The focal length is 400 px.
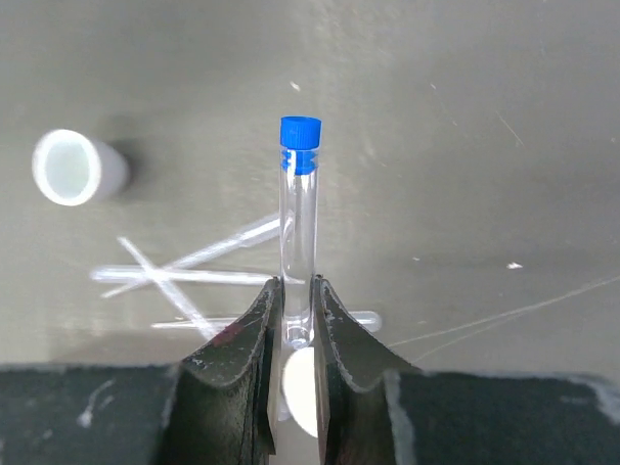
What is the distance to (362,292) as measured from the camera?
0.237 meters

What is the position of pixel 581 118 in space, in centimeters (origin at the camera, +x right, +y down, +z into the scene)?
(13.7, -5.8, 20.1)

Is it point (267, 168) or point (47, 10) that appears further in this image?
point (47, 10)

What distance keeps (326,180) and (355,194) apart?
1.9 cm

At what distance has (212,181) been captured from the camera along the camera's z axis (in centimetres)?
25.5

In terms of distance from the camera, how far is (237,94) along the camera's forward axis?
0.246m

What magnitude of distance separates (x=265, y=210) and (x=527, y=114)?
154mm

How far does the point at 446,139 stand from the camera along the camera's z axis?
218 millimetres

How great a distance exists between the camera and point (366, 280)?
0.775ft

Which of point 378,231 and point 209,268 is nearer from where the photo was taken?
point 378,231

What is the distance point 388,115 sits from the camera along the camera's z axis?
0.737 feet

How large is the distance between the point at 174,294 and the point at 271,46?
17.1cm

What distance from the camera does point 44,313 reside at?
11.86 inches

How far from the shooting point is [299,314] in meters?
0.148

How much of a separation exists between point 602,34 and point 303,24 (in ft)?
0.503

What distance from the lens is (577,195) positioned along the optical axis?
204mm

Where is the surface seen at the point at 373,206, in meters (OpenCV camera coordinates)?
(0.037, -0.015, 0.231)

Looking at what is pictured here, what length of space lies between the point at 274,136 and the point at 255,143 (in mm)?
13

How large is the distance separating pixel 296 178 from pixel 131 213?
18.7cm

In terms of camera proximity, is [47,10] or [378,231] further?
[47,10]

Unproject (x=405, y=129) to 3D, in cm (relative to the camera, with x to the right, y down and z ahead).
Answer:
(5.3, -5.7, 22.3)
